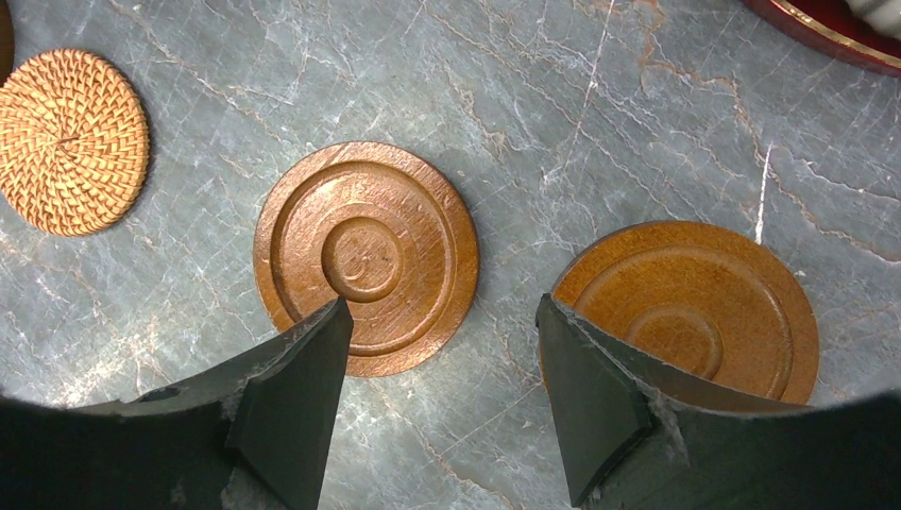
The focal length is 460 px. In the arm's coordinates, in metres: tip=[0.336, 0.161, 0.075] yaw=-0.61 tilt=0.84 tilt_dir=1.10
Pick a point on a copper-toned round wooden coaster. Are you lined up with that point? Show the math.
Copper-toned round wooden coaster: pixel (364, 239)
Where the gripper would land if lowered straight down: (464, 286)
Error right in the image ≈ -0.048 m
Error up in the image ≈ 0.020 m
Image right, in the arm's axes = (cos(yaw), sin(yaw)) = (cos(-0.61), sin(-0.61)) = (0.820, -0.573)
Image up, in the arm's axes = (-sin(yaw), cos(yaw)) = (0.573, 0.820)
Move = error right × image right + error up × image up = -0.048 × (0.820, -0.573) + 0.020 × (0.573, 0.820) = (-0.028, 0.044) m
Goal = tip + move = (0.336, 0.161) + (-0.028, 0.044) = (0.308, 0.205) m
Distance to move = √((-0.028)² + 0.044²) = 0.052 m
Lined up (within 0.02 m)? 0.052 ≥ 0.02, so no
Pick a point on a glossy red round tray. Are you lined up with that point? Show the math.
Glossy red round tray: pixel (855, 50)
Where the gripper would land if lowered straight down: (464, 286)
Error right in the image ≈ 0.144 m
Error up in the image ≈ 0.089 m
Image right, in the arm's axes = (cos(yaw), sin(yaw)) = (cos(-0.61), sin(-0.61)) = (0.820, -0.573)
Image up, in the arm's axes = (-sin(yaw), cos(yaw)) = (0.573, 0.820)
Move = error right × image right + error up × image up = 0.144 × (0.820, -0.573) + 0.089 × (0.573, 0.820) = (0.169, -0.010) m
Goal = tip + move = (0.336, 0.161) + (0.169, -0.010) = (0.505, 0.151) m
Distance to move = √(0.169² + (-0.010)²) = 0.169 m
Lined up (within 0.02 m)? 0.169 ≥ 0.02, so no
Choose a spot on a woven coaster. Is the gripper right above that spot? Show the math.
Woven coaster: pixel (73, 122)
Where the gripper would land if lowered straight down: (464, 286)
Error right in the image ≈ -0.207 m
Error up in the image ≈ 0.082 m
Image right, in the arm's axes = (cos(yaw), sin(yaw)) = (cos(-0.61), sin(-0.61)) = (0.820, -0.573)
Image up, in the arm's axes = (-sin(yaw), cos(yaw)) = (0.573, 0.820)
Move = error right × image right + error up × image up = -0.207 × (0.820, -0.573) + 0.082 × (0.573, 0.820) = (-0.123, 0.186) m
Goal = tip + move = (0.336, 0.161) + (-0.123, 0.186) = (0.213, 0.347) m
Distance to move = √((-0.123)² + 0.186²) = 0.223 m
Lined up (within 0.02 m)? 0.223 ≥ 0.02, so no
